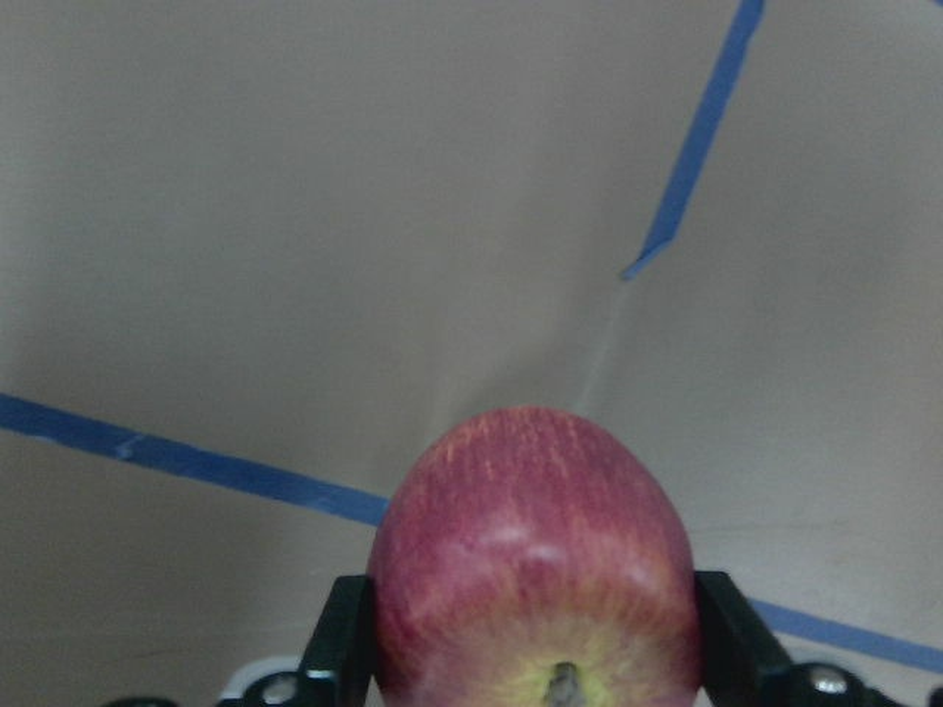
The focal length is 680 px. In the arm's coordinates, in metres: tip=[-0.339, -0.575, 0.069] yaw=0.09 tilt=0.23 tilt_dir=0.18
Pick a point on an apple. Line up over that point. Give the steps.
Apple: pixel (532, 570)
Spot straight below the gripper: (528, 601)
Gap right in the image ≈ -0.007 m
Gap up in the image ≈ 0.019 m
Image right, in the arm's axes = (cos(yaw), sin(yaw)) = (cos(0.09), sin(0.09)) = (0.996, 0.090)
Image up, in the arm's axes = (-sin(yaw), cos(yaw)) = (-0.090, 0.996)
Move = gap right · image right + gap up · image up = -0.007 · (0.996, 0.090) + 0.019 · (-0.090, 0.996) = (-0.009, 0.018) m
Goal = tip + move = (-0.339, -0.575) + (-0.009, 0.018) = (-0.348, -0.557) m
Distance to move = √((-0.009)² + 0.018²) = 0.02012 m
Already lined up (within 0.02 m)? 0.02012 ≥ 0.02, so no
